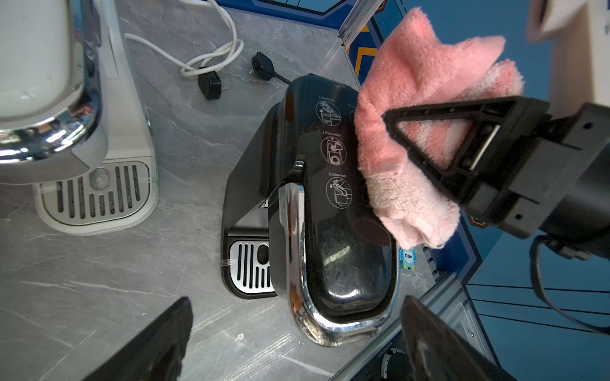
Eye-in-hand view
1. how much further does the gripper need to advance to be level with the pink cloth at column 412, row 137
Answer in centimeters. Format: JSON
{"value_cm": 10.0}
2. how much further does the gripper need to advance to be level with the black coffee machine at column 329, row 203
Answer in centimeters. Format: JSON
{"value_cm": 6.5}
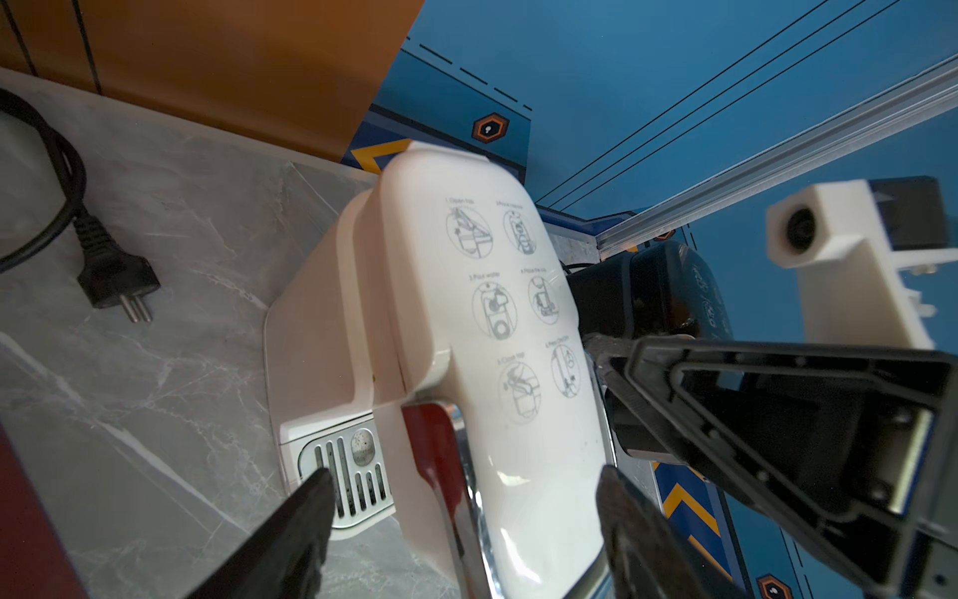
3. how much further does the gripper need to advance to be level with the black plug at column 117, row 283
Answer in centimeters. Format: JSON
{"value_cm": 14.0}
